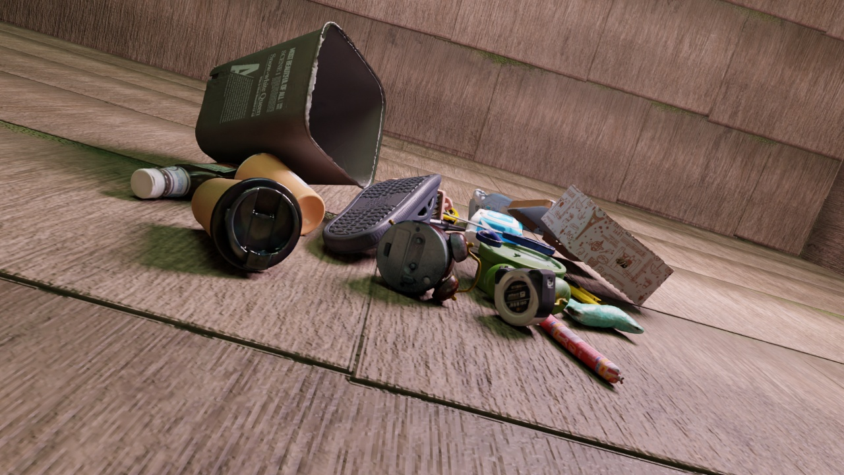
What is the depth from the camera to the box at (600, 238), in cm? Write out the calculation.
Opposite edges: (514, 201), (644, 301)
Actual span parallel to the image plane ≈ 27.2 cm
Apparent span = sqrt((644 - 514)^2 + (301 - 201)^2) = 164 px
Focal length ≈ 610 px
Distance = focal length * actual span / apparent span = 610 * 27.2 / 164 = 101.2 cm
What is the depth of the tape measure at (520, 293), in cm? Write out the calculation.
Opposite edges: (493, 297), (555, 297)
Actual span parallel to the image plane ≈ 7.0 cm
Apparent span = 555 - 493 = 62 px
Distance = focal length * actual span / apparent span = 610 * 7.0 / 62 = 68.9 cm
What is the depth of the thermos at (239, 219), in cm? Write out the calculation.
Opposite edges: (192, 212), (301, 213)
Actual span parallel to the image plane ≈ 11.4 cm
Apparent span = sqrt((301 - 192)^2 + (213 - 212)^2) = 109 px
Distance = focal length * actual span / apparent span = 610 * 11.4 / 109 = 63.8 cm
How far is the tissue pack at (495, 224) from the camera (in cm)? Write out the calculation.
Opposite edges: (465, 230), (522, 228)
Actual span parallel to the image plane ≈ 9.5 cm
Apparent span = sqrt((522 - 465)^2 + (230 - 228)^2) = 57 px
Distance = focal length * actual span / apparent span = 610 * 9.5 / 57 = 101.7 cm
